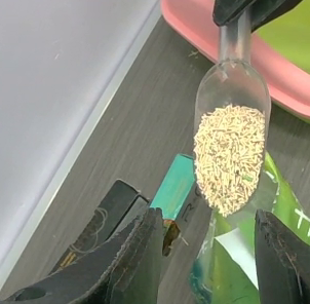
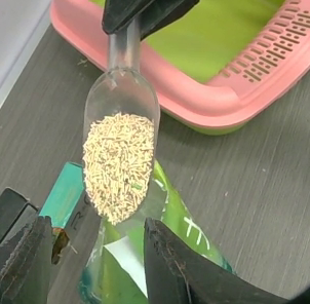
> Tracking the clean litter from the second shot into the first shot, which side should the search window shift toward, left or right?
right
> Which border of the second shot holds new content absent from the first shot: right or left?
right
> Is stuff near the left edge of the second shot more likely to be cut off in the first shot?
no
